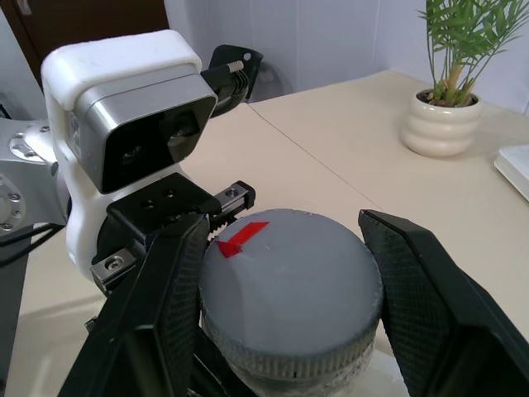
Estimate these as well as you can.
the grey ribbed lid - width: 45 millimetres
